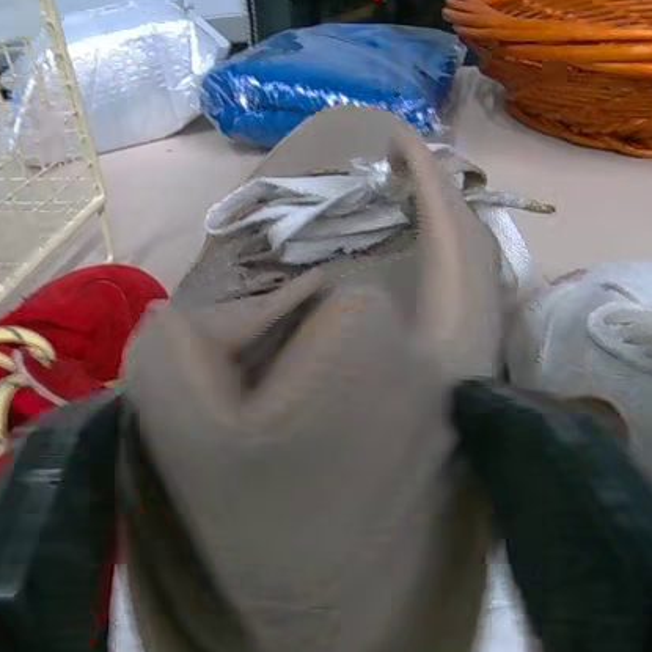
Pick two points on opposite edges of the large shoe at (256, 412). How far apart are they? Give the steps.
Physical size ≈ 4.7 cm
Opposite edges: (134, 407), (447, 422)
Apparent size = √((447 − 134)² + (422 − 407)²) = 313 px
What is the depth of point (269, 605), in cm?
8.5
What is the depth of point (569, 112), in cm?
32.8
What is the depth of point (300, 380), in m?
0.08
